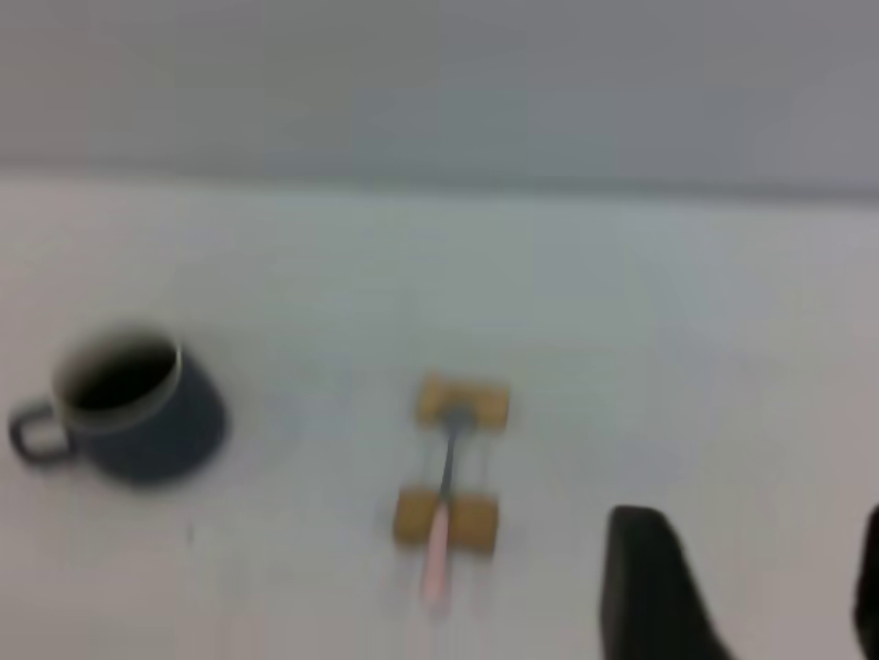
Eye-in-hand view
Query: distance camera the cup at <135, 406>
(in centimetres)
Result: approx. 49.9 cm
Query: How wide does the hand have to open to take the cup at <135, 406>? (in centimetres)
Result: approx. 10.7 cm
